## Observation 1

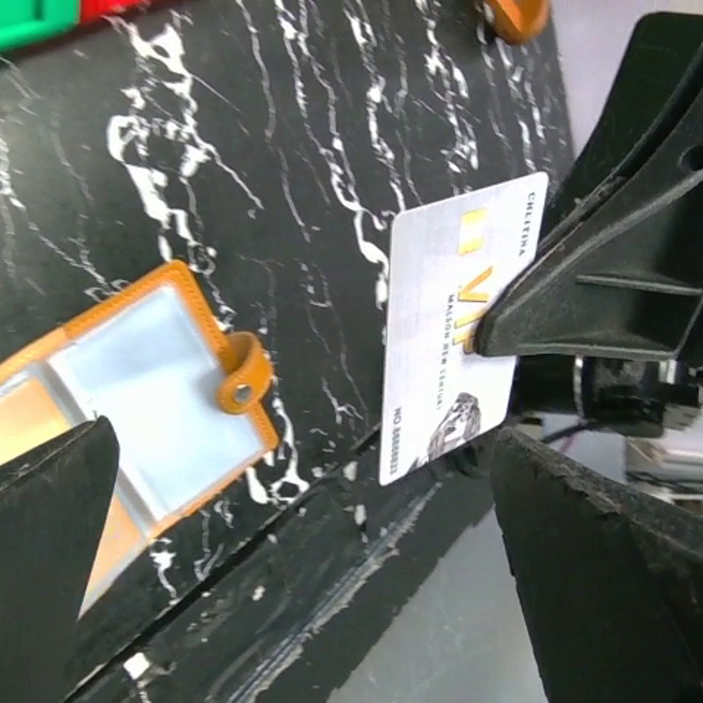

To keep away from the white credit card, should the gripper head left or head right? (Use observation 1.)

left

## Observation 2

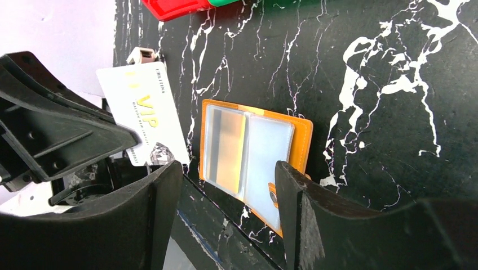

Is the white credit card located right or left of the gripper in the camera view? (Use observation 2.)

left

